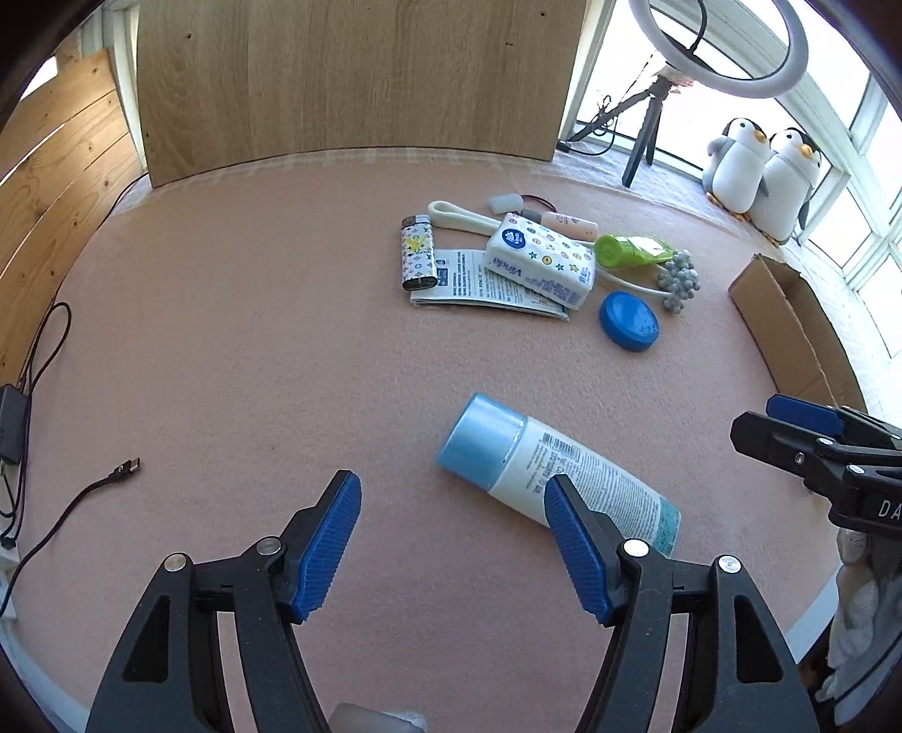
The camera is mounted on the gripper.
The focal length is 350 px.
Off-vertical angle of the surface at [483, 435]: 79 deg
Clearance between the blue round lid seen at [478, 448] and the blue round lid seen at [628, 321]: 4.4 inches
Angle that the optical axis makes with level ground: 58 deg
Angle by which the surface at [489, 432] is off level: 7 deg
